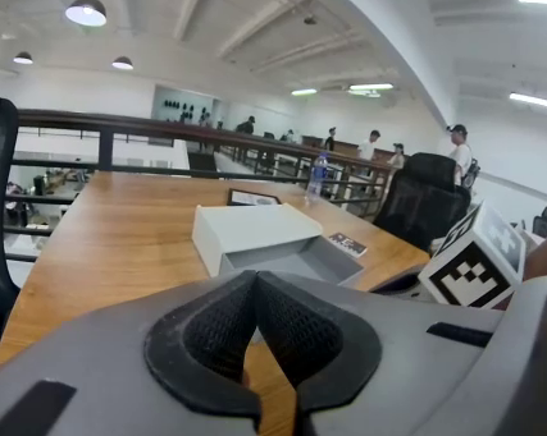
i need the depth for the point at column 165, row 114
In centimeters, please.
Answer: 462.3 centimeters
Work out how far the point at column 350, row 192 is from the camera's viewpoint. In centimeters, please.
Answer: 270.4 centimeters
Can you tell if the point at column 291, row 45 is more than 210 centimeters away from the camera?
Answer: yes
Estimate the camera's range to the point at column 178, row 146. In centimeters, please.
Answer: 473.2 centimeters
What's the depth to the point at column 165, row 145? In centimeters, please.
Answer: 502.2 centimeters
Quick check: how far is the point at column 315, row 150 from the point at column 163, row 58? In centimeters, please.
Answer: 574.6 centimeters
